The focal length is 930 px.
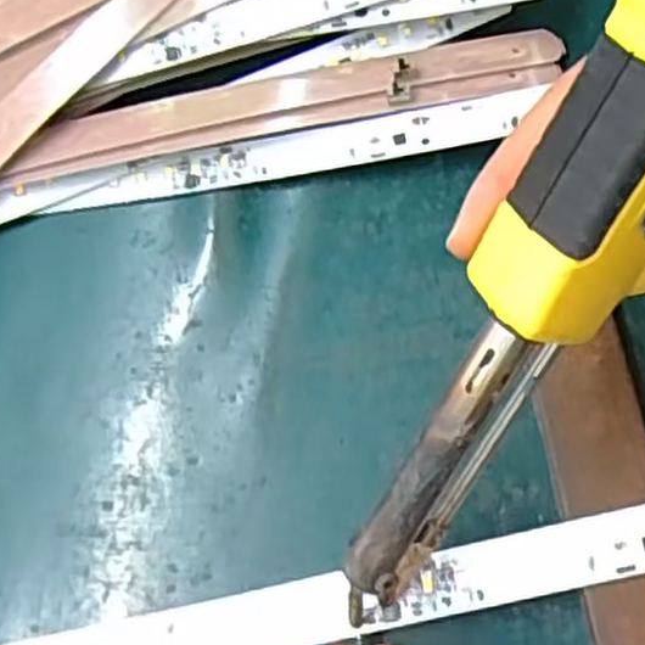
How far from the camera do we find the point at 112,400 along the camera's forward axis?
32.0 cm

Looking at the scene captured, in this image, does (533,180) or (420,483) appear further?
(420,483)

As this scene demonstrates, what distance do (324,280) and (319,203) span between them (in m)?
0.030

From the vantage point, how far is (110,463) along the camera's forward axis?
0.313 m

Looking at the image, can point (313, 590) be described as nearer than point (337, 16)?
Yes

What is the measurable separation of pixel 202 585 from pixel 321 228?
12.0cm

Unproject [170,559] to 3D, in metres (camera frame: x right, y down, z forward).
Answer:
(-0.044, 0.070, 0.299)

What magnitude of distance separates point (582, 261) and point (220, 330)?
160mm

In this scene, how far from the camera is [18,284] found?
341 mm

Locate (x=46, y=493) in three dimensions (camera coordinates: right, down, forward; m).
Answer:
(-0.083, 0.051, 0.313)

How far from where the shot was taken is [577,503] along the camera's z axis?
263 mm

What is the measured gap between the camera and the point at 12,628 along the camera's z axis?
30.1 centimetres

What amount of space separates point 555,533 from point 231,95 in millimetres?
190

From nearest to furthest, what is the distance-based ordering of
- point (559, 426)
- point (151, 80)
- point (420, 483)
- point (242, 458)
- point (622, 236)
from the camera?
point (622, 236) < point (420, 483) < point (559, 426) < point (242, 458) < point (151, 80)

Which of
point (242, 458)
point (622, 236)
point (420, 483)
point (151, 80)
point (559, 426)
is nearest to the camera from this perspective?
point (622, 236)

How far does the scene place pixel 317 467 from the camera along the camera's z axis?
0.984 ft

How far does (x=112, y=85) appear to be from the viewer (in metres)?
0.344

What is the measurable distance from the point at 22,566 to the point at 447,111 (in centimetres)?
19.8

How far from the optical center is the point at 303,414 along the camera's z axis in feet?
1.004

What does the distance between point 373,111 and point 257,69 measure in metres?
0.047

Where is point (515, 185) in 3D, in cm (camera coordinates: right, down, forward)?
(4.3, -3.1, 20.3)

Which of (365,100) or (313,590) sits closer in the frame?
(313,590)

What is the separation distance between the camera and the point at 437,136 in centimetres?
32.0
